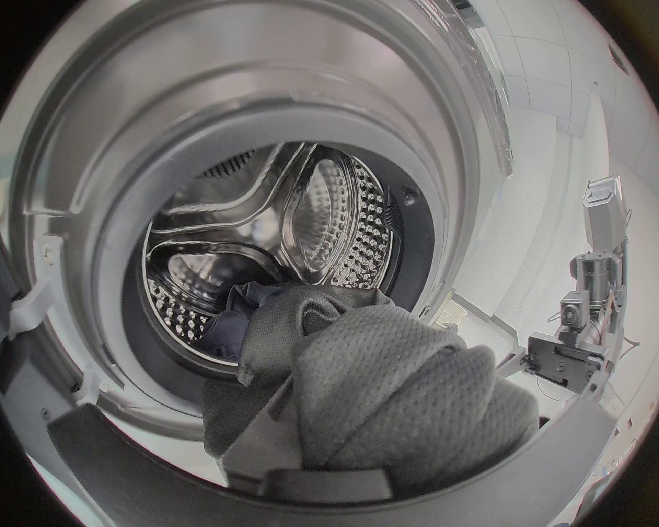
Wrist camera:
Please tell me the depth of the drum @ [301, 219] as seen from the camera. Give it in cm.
Approximately 39.2cm
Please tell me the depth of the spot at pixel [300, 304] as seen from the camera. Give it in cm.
Approximately 11.1cm
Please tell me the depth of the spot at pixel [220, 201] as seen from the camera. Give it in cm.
Approximately 29.0cm
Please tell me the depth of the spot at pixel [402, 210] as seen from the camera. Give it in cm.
Approximately 16.5cm
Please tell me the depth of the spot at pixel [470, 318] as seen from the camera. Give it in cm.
Approximately 173.8cm
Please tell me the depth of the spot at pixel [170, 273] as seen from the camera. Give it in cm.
Approximately 30.0cm
